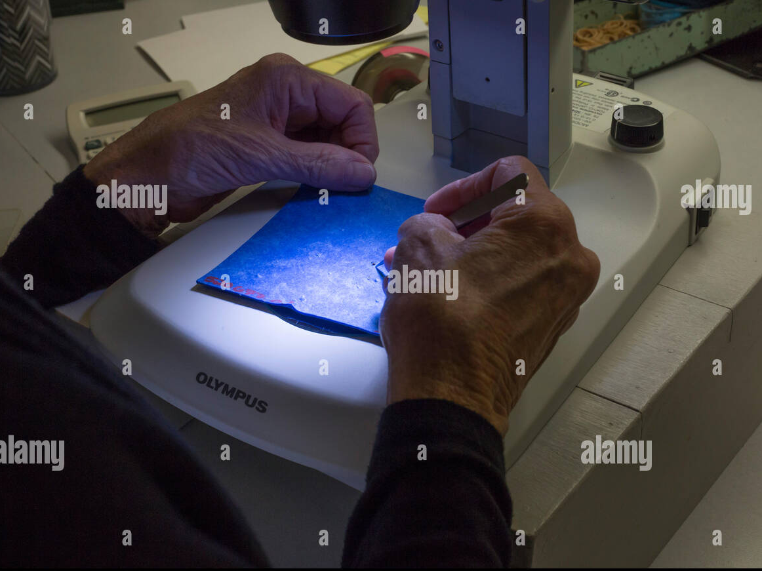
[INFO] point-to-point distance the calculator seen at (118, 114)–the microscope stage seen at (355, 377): 52 centimetres
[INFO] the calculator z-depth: 113 centimetres
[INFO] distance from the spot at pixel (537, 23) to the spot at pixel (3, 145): 58 centimetres
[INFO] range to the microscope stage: 72 centimetres
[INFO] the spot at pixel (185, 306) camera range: 77 centimetres
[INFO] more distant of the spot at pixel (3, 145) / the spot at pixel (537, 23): the spot at pixel (3, 145)
